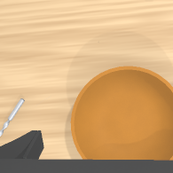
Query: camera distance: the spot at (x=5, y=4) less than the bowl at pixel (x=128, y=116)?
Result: No
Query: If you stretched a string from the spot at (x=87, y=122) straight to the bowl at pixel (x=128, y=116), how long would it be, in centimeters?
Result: 3.8
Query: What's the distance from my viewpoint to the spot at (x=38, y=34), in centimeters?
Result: 27.0
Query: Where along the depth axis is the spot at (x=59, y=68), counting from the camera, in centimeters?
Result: 26.3
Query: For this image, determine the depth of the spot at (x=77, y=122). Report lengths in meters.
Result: 0.233
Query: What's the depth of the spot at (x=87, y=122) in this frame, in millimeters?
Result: 240
